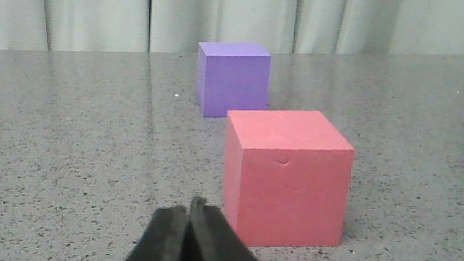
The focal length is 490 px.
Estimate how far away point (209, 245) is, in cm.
9.8
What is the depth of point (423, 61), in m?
0.70
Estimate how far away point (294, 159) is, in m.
0.26
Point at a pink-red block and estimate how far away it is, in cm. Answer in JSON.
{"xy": [289, 160], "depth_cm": 25.7}
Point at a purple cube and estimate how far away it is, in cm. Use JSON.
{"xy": [233, 67], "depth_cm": 45.4}
